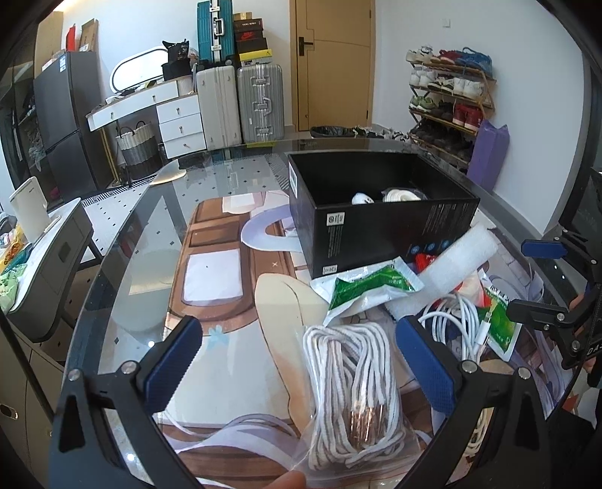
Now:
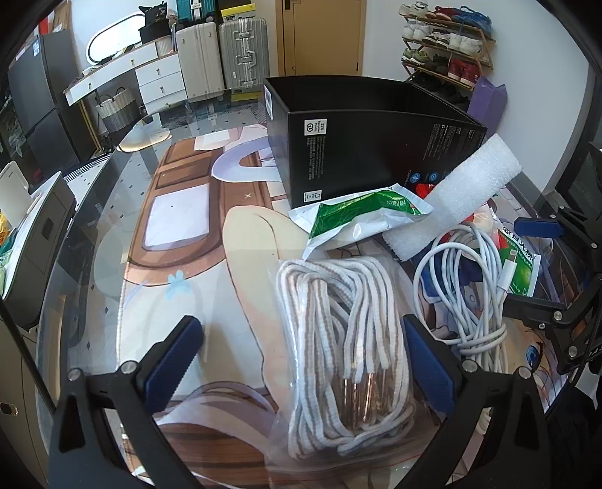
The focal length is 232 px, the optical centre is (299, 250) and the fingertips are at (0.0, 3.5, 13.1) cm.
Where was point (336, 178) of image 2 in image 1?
[350, 255]
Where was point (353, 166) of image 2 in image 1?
[364, 245]
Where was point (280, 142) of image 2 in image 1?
[302, 215]
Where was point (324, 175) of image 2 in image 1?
[340, 253]
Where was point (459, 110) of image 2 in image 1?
[459, 175]
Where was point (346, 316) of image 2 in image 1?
[354, 367]
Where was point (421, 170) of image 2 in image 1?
[420, 243]
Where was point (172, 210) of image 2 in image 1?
[207, 270]
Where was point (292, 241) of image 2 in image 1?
[313, 307]
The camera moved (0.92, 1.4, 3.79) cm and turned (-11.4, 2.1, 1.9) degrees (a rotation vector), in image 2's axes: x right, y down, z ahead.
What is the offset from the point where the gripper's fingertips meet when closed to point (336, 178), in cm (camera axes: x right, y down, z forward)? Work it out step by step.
Match in image 1: (350, 255)
Lens distortion: too large to triangulate
Estimated depth: about 14.8 cm
Right of the camera: about 2.5 cm
Down from the camera: about -4.8 cm
Offset = (right, down, depth) - fingertips = (2.5, -4.8, 14.8) - (0.0, 3.5, 13.1) = (2.5, -8.3, 1.7) cm
Between the fingers? no
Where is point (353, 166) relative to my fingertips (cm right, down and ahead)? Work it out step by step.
Match in image 1: (364, 245)
Lens distortion: too large to triangulate
Estimated depth: about 14.2 cm
Right of the camera: about 3.5 cm
Down from the camera: about -5.5 cm
Offset = (right, down, depth) - fingertips = (3.5, -5.5, 14.2) - (0.0, 3.5, 13.1) = (3.5, -9.0, 1.1) cm
Between the fingers? no
